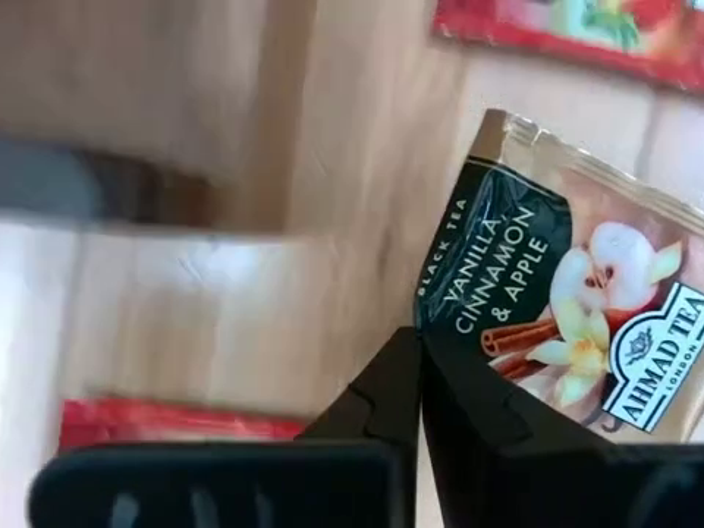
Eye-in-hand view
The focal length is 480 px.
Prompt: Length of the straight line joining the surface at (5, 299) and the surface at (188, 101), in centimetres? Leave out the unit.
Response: 5.4

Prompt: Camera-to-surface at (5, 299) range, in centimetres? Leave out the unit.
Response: 9.8

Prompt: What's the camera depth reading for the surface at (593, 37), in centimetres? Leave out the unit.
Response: 9.3

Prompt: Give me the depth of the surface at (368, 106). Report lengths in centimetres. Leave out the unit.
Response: 9.5

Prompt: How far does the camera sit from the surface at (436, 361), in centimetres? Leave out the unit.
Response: 8.5

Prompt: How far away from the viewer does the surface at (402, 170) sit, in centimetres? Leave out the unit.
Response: 9.6

